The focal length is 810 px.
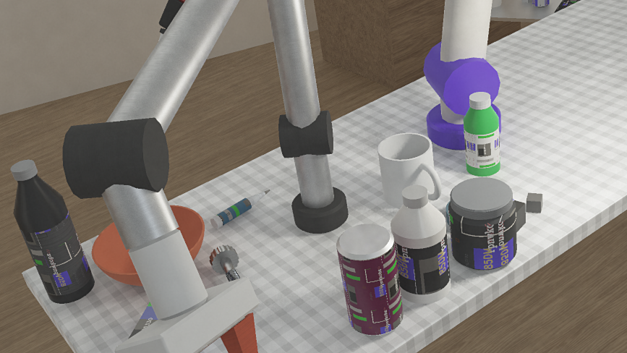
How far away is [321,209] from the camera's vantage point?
1.140 metres

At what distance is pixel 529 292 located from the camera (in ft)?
6.992

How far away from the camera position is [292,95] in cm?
106.1

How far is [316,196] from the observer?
1133 mm

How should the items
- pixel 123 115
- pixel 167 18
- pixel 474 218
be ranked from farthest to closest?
pixel 167 18 > pixel 474 218 > pixel 123 115

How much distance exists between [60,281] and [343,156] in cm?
48.5

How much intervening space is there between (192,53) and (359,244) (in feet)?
1.005

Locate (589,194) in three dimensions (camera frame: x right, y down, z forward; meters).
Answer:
(0.384, 0.026, 1.132)

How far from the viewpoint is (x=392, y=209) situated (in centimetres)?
117.5

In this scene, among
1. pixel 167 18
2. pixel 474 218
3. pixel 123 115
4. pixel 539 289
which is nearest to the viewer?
pixel 123 115

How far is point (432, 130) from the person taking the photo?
1.296 metres

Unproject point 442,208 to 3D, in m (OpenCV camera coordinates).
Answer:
(0.185, 0.046, 1.157)

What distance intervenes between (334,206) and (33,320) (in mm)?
1521

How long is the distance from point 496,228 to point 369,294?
18.7 centimetres

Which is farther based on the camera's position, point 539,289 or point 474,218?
point 539,289

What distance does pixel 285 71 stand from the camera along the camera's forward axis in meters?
1.049

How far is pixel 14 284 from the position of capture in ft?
8.254

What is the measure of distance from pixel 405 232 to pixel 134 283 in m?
0.374

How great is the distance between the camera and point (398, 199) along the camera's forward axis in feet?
3.824

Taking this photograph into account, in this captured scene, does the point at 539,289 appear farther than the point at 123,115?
Yes

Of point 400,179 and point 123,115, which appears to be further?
point 400,179

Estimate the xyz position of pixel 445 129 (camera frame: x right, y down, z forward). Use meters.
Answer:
(0.207, -0.074, 1.276)

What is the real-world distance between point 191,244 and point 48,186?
214 millimetres
